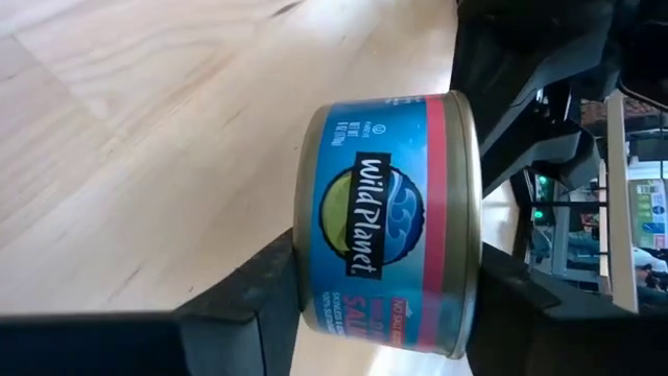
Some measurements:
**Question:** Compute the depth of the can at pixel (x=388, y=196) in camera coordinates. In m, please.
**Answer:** 0.082

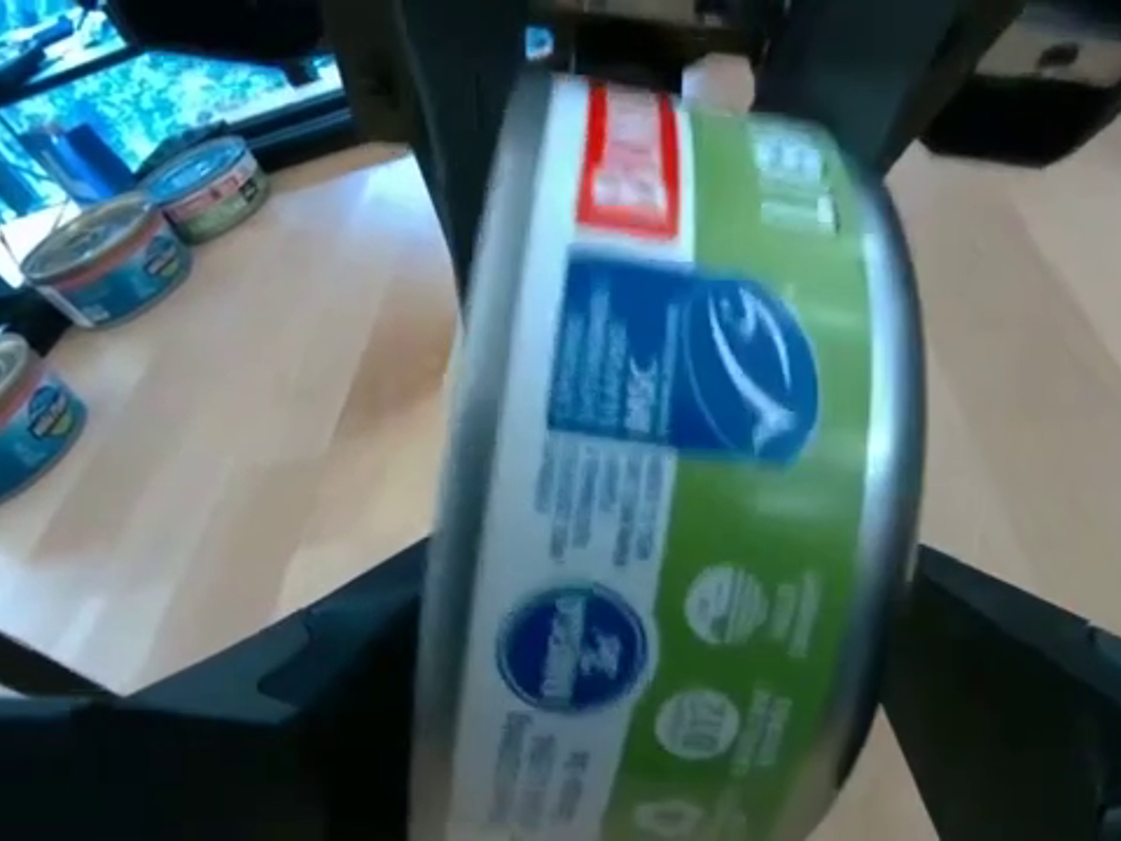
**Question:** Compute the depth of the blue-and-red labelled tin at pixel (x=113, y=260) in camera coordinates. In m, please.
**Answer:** 0.429

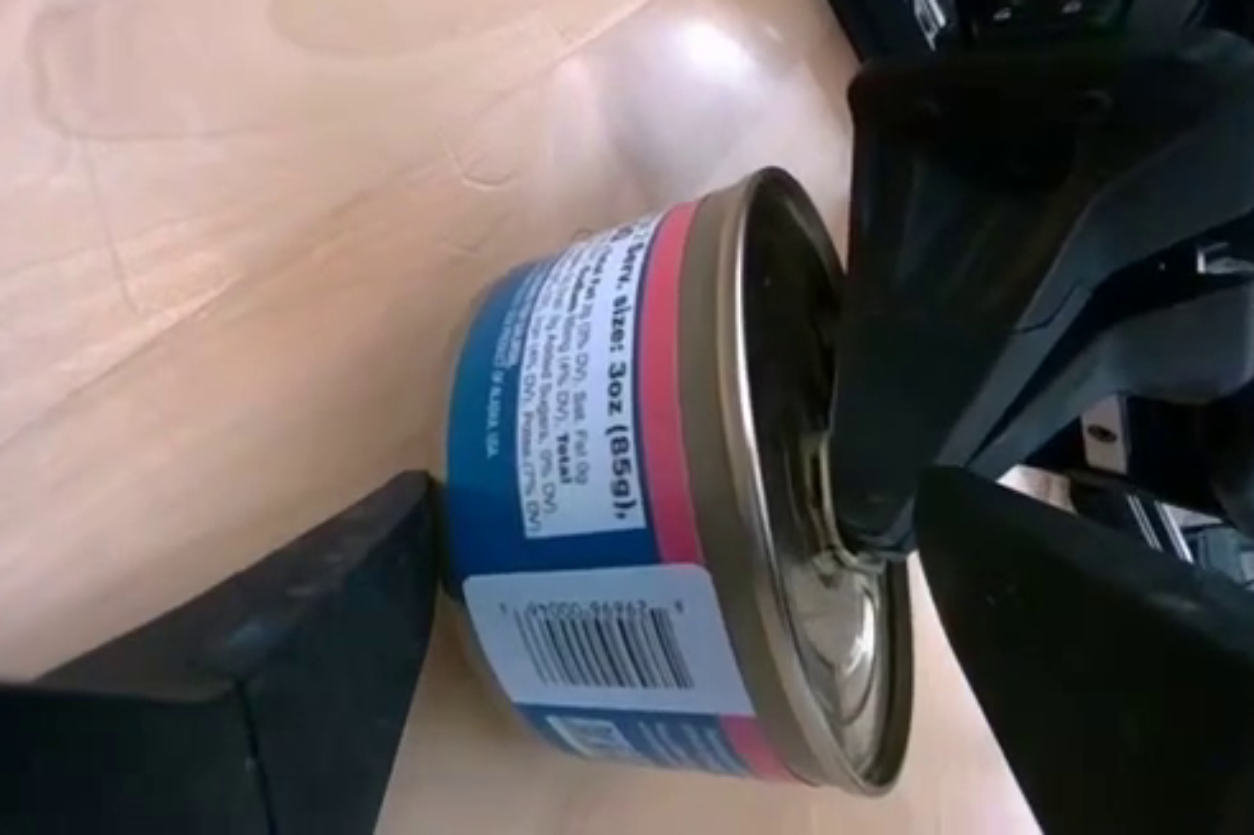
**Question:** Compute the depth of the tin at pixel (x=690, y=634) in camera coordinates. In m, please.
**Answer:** 0.095

